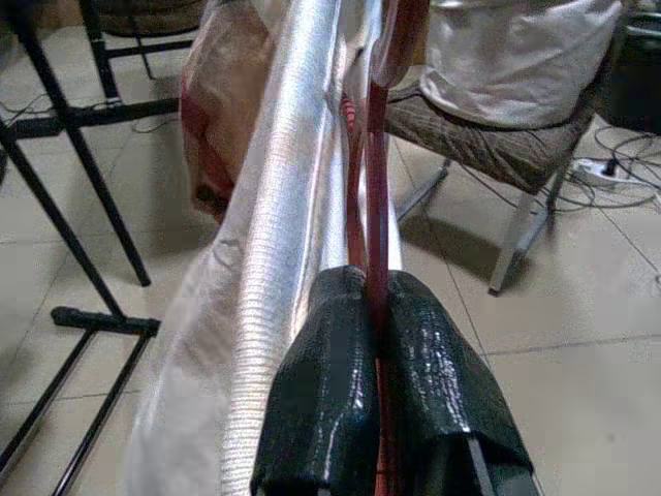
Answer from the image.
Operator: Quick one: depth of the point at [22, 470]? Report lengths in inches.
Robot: The point at [22, 470] sits about 29.8 inches away.
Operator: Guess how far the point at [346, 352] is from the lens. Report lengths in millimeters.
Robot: 64 millimeters, roughly.
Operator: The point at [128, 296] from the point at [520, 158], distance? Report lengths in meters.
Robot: The distance is about 0.947 meters.
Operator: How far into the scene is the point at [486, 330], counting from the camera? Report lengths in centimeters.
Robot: Depth: 97.1 centimeters.
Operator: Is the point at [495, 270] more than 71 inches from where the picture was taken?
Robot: no
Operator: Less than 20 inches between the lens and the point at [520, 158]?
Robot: no
